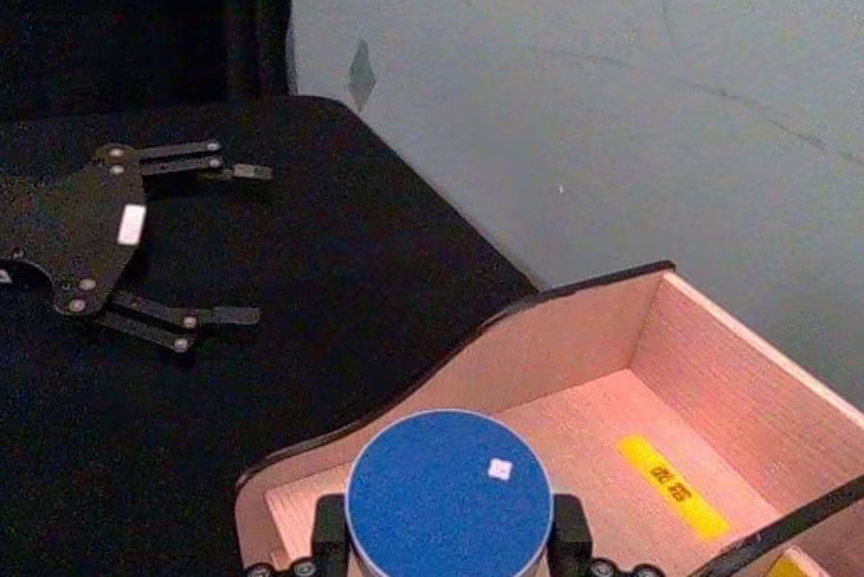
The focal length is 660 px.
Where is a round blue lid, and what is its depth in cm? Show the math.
Location: (449, 497)
Edges: (345, 503), (552, 503)
Size in pixels = 552 - 345 = 207 px
True size ≈ 4.7 cm
Distance = focal length · true size / size in pixels = 660 · 4.7 / 207 = 15.0 cm
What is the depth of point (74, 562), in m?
0.30
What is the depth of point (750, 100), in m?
0.32
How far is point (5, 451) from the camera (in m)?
0.34
